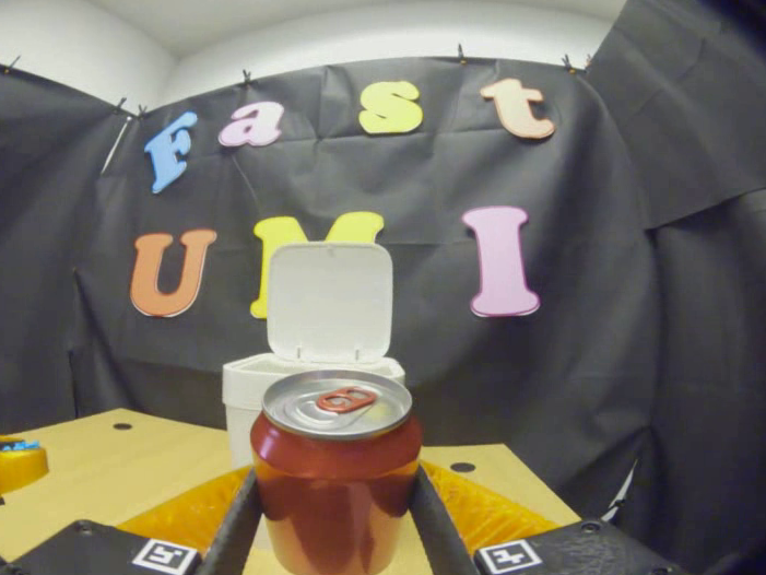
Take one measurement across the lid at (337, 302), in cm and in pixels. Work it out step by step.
Real size ≈ 18.6 cm
Edge pixels: (269, 300), (391, 304)
Apparent size = sqrt((391 - 269)^2 + (304 - 300)^2) = 122 px
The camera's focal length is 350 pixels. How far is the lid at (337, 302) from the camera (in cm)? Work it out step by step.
Distance from the camera = focal length * real size / apparent size = 350 * 18.6 / 122 = 53.4 cm
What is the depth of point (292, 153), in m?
0.941
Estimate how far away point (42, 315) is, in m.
0.827
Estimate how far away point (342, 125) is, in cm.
92.3
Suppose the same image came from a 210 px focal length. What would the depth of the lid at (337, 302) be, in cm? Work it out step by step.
Distance from the camera = focal length * real size / apparent size = 210 * 18.6 / 122 = 32.0 cm
